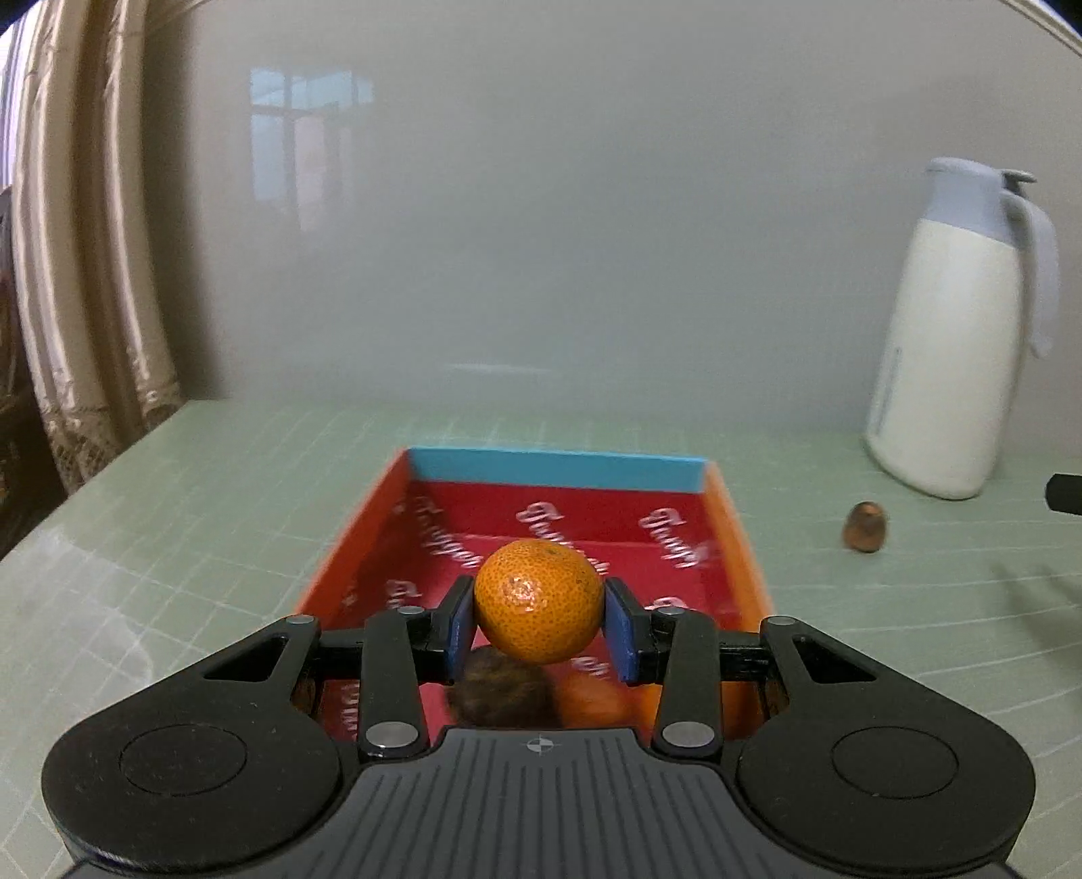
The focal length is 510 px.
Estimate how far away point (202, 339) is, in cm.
52.7
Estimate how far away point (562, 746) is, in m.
0.059
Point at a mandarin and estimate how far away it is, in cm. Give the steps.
Position in the image: (537, 600)
Edges: (475, 601), (602, 601)
Apparent size = 602 - 475 = 127 px
Actual size ≈ 3.5 cm
Depth = focal length · actual size / apparent size = 510 · 3.5 / 127 = 14.1 cm
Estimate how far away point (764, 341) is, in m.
0.421
